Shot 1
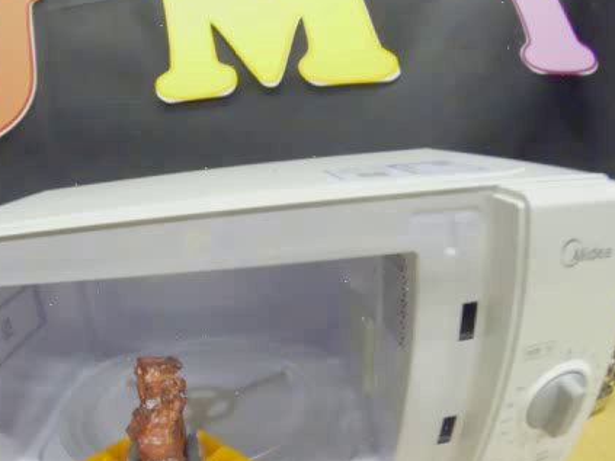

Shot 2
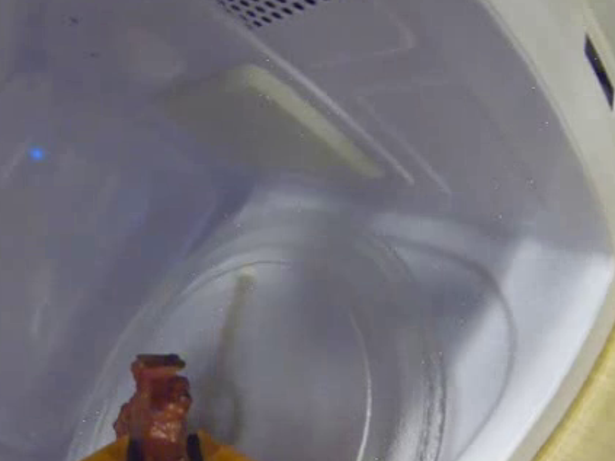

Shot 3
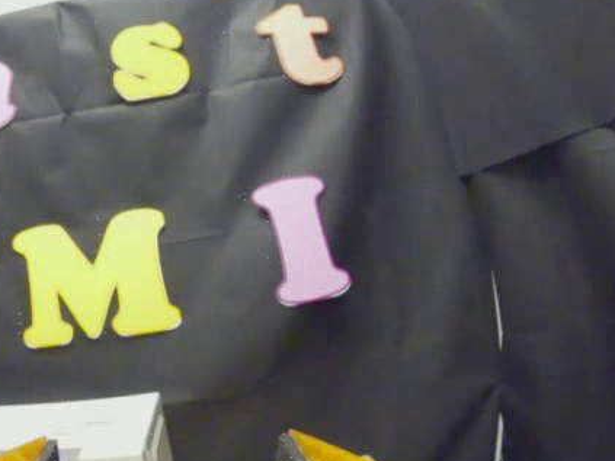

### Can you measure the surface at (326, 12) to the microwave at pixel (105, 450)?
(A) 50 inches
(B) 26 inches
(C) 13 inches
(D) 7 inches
(A)

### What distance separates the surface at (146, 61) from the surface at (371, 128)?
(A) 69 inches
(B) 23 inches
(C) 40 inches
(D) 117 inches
(B)

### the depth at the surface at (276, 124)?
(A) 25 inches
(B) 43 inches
(B)

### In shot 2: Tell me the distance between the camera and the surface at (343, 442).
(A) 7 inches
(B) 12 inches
(A)

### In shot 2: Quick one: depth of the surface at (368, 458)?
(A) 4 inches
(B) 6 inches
(B)

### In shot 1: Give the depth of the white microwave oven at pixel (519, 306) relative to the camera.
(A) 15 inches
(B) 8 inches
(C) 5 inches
(B)

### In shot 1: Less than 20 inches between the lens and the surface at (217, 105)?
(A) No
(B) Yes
(A)

